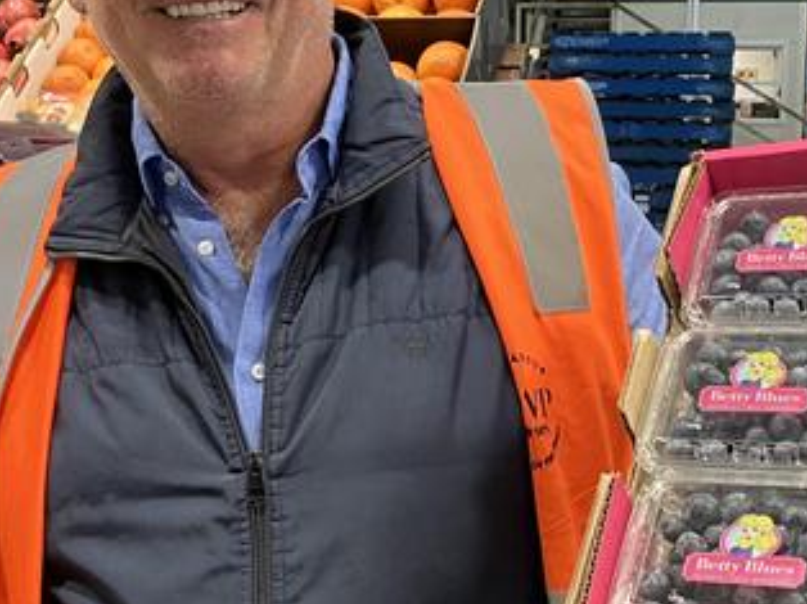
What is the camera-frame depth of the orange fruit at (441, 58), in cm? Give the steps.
Edges: (416, 62), (466, 62)
True size across the view ≈ 10.8 cm
Size in the image = 466 - 416 = 50 px
Focal length ≈ 1410 px
Distance from the camera = focal length · true size / size in the image = 1410 · 10.8 / 50 = 304.6 cm
